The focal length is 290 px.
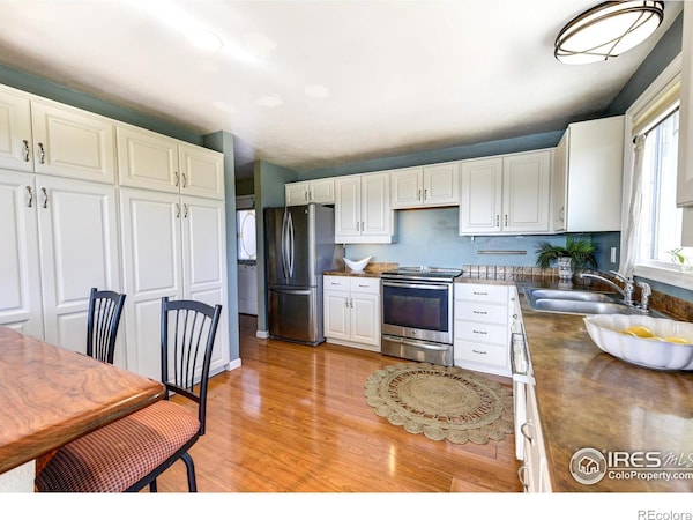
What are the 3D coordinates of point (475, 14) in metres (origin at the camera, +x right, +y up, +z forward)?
(0.61, 1.16, 1.40)

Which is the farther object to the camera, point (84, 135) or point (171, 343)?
point (171, 343)

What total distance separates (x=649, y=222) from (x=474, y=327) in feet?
4.88

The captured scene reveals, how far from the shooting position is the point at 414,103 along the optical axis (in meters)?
2.33

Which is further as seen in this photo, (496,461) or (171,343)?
(171,343)

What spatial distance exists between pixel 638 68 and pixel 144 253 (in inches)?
140

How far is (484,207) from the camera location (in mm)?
3018

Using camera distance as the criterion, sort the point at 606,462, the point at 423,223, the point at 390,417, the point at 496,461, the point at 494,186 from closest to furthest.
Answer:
the point at 606,462
the point at 496,461
the point at 390,417
the point at 494,186
the point at 423,223

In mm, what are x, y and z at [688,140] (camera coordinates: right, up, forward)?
(909, 318, 798)

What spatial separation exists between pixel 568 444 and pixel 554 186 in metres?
2.72

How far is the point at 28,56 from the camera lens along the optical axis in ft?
5.53

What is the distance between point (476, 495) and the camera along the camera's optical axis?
1.88ft

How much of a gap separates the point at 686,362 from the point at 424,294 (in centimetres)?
216

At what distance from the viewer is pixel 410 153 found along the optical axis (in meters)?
3.61

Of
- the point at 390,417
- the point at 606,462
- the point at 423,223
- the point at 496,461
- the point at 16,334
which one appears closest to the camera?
the point at 606,462

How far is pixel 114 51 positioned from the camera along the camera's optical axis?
64.0 inches

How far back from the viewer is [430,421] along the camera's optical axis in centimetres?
206

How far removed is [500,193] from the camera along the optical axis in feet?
9.65

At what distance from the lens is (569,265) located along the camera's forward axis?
2.79 meters

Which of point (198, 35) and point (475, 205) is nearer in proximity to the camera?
point (198, 35)

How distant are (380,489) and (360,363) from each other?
1.60 m

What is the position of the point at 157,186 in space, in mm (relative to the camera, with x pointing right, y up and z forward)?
(-1497, 580, 2303)

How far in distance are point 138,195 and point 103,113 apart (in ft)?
2.29
